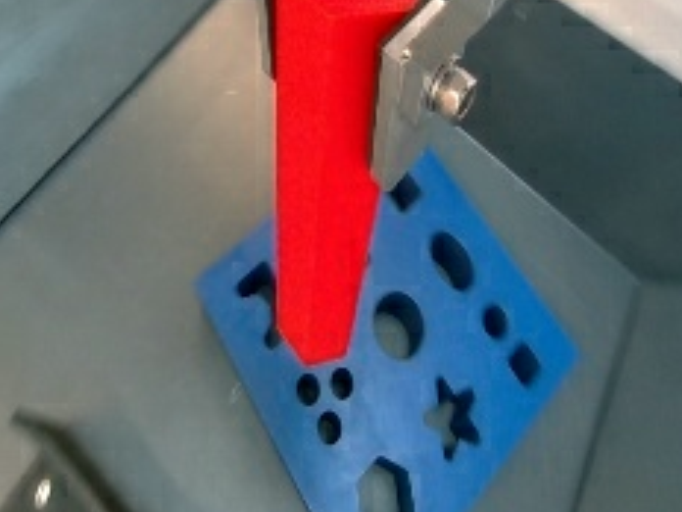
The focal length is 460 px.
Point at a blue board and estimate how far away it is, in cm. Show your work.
Location: (454, 357)
Edge pixels: (272, 433), (535, 295)
Apparent size = √((535 - 272)² + (433 - 295)²) = 297 px
Physical size ≈ 23.6 cm
Depth = focal length × physical size / apparent size = 460 × 23.6 / 297 = 36.6 cm
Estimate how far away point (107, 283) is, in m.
0.42
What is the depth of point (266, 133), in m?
0.48
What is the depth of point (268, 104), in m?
0.50
